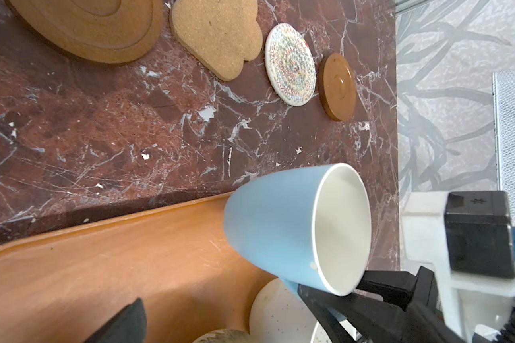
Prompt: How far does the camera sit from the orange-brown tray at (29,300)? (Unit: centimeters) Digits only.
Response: 18.0

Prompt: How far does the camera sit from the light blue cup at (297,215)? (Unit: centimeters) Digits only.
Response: 17.0

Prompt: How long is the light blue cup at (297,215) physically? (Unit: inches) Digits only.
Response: 4.7

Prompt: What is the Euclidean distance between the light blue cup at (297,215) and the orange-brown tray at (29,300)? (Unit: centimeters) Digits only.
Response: 18.7

